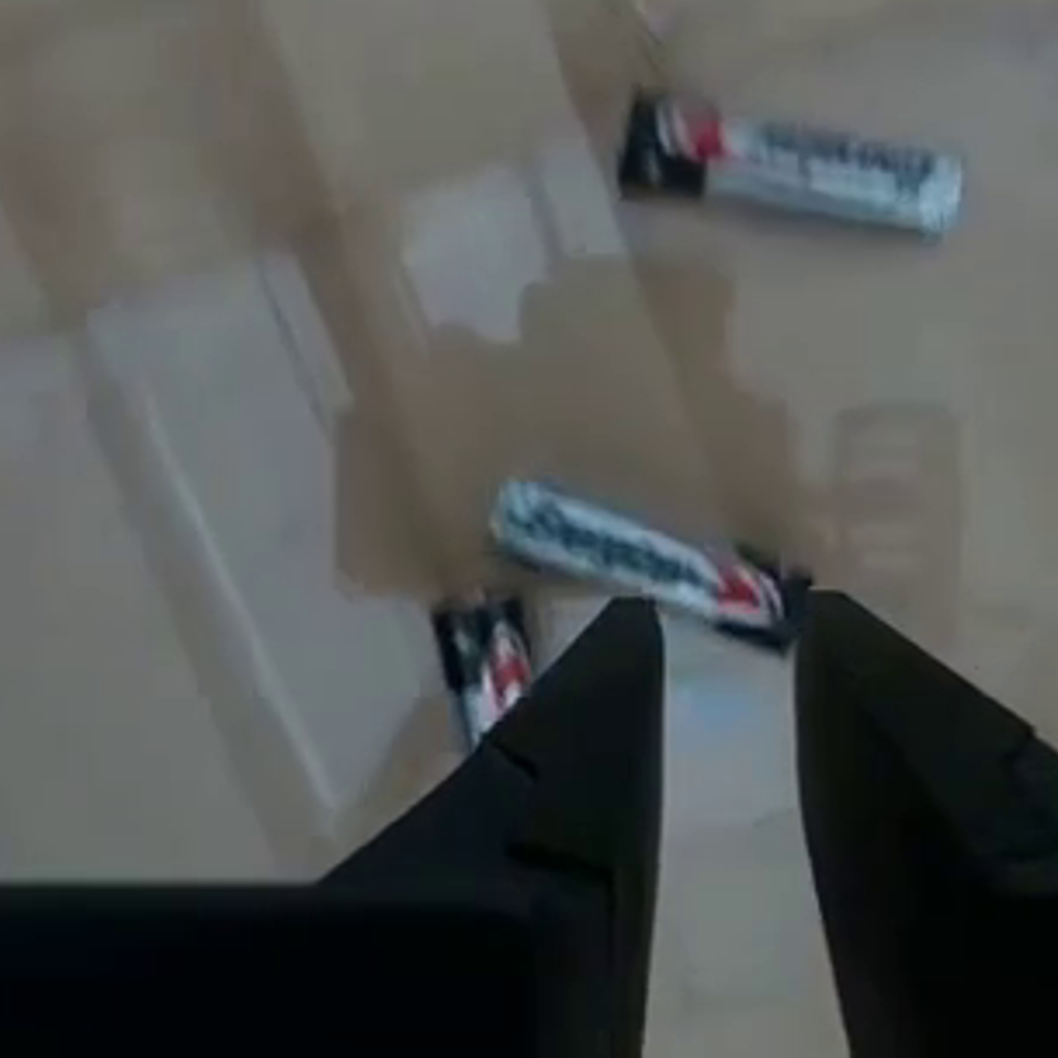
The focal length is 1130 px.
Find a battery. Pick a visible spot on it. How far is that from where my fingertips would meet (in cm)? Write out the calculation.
Where the fingertips would meet: pixel (709, 632), depth ~ 10.9 cm
Battery: pixel (698, 154), depth ~ 17.5 cm
Ahead = object depth - fingertip depth = 17.5 - 10.9 = 6.6 cm
Right of the fingertips ~ 0.5 cm
Down from the fingertips ~ -6.2 cm
Total distance = sqrt(ahead**2 + right**2 + down**2) = sqrt(6.6**2 + 0.5**2 + (-6.2)**2) = 9.1 cm
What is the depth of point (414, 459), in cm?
18.3
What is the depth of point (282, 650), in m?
0.186
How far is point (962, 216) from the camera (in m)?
0.177
